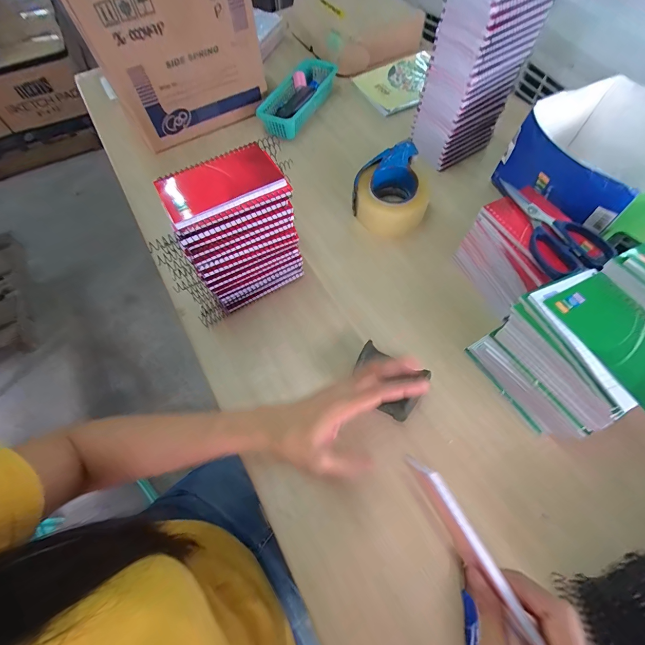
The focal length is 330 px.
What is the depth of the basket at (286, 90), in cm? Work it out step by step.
Edges: (332, 62), (269, 134)
Actual size ≈ 20.3 cm
Apparent size = √((332 - 269)² + (134 - 62)²) = 96 px
Distance from the camera = focal length × actual size / apparent size = 330 × 20.3 / 96 = 69.8 cm
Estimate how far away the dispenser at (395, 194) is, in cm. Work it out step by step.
Edges: (397, 143), (396, 237)
Actual size ≈ 16.1 cm
Apparent size = √((397 - 396)² + (237 - 143)²) = 94 px
Distance from the camera = focal length × actual size / apparent size = 330 × 16.1 / 94 = 56.5 cm
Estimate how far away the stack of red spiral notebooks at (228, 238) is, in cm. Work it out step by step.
Edges: (211, 158), (268, 294)
Actual size ≈ 19.3 cm
Apparent size = √((268 - 211)² + (294 - 158)²) = 147 px
Distance from the camera = focal length × actual size / apparent size = 330 × 19.3 / 147 = 43.3 cm
